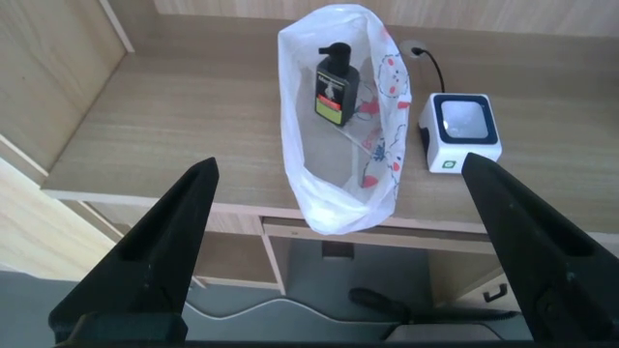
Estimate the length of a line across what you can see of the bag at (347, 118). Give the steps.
Physical size ≈ 17.1 cm
Edges: (280, 121), (408, 116)
Apparent size = √((408 − 280)² + (121 − 116)²) = 128 px
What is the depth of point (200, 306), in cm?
99.9
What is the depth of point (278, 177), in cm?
46.5
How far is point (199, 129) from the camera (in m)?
0.514
